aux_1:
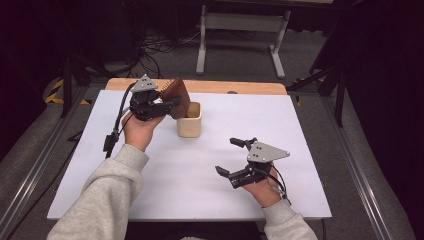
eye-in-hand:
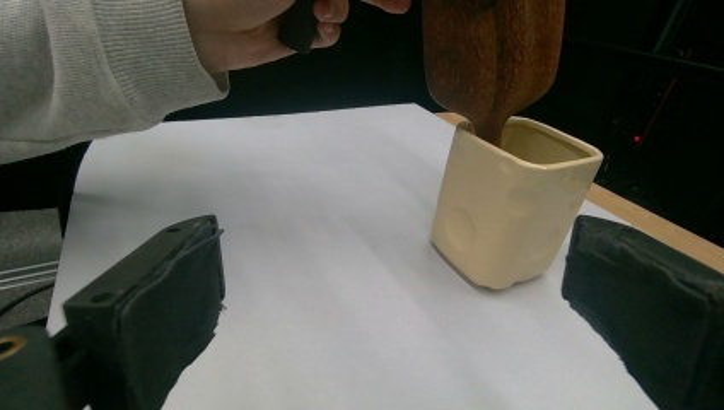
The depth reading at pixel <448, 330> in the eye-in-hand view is 10 inches.
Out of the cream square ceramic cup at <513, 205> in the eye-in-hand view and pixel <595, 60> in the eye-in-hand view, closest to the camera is the cream square ceramic cup at <513, 205> in the eye-in-hand view.
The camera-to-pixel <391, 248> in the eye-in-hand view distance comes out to 12 inches.
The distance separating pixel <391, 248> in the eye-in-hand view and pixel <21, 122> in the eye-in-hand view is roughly 11 inches.
